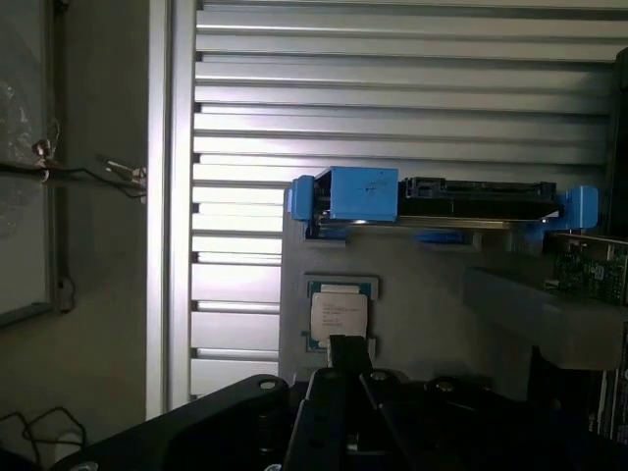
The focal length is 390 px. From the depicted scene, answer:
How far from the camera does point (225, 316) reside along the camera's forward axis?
0.32 m

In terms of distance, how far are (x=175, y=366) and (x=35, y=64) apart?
1.08 m

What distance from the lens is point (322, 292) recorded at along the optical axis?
295 millimetres

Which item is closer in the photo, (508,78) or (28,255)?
(508,78)

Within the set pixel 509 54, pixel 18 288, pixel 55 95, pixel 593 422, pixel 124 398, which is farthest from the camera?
pixel 124 398

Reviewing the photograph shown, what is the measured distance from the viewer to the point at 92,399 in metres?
1.20

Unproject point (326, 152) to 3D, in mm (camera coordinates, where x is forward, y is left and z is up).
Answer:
(308, -10, 70)

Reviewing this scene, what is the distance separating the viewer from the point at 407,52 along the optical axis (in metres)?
0.30

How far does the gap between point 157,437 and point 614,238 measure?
0.828 ft

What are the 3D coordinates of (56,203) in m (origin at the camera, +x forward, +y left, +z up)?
(1.162, 0.780, 0.111)

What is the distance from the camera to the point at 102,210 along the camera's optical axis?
45.94 inches

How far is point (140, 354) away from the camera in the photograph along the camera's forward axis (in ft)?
3.89

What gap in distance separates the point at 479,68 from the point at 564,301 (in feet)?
0.68

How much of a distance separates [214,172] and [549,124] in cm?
26.9

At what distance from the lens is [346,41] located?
303mm

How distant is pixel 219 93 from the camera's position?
1.008 ft

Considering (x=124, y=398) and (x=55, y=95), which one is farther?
(x=124, y=398)

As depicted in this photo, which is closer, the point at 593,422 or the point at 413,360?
the point at 593,422

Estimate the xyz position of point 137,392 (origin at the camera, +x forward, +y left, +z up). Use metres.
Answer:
(1.192, 0.545, -0.473)

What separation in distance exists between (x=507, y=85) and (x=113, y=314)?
1.22 m

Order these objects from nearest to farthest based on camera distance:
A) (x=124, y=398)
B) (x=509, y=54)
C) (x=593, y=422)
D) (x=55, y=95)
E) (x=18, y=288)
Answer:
(x=593, y=422) → (x=509, y=54) → (x=18, y=288) → (x=55, y=95) → (x=124, y=398)

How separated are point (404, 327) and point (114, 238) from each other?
110.2cm

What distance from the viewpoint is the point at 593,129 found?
0.30m
